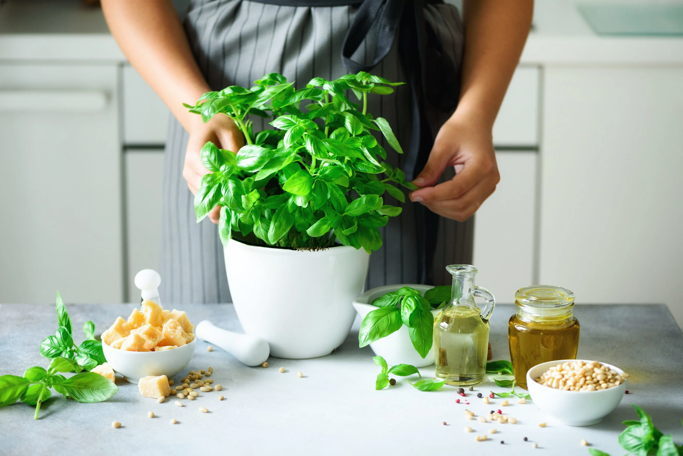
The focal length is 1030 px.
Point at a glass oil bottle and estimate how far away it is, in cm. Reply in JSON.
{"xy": [462, 331], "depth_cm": 117.0}
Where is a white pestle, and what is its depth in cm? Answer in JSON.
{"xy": [235, 343], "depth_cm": 125.4}
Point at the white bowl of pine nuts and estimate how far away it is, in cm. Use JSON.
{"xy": [582, 392], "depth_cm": 106.0}
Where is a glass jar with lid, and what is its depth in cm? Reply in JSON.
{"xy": [541, 328], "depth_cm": 115.4}
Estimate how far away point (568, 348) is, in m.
1.162
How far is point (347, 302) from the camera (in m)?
1.250
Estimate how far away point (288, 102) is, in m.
1.185
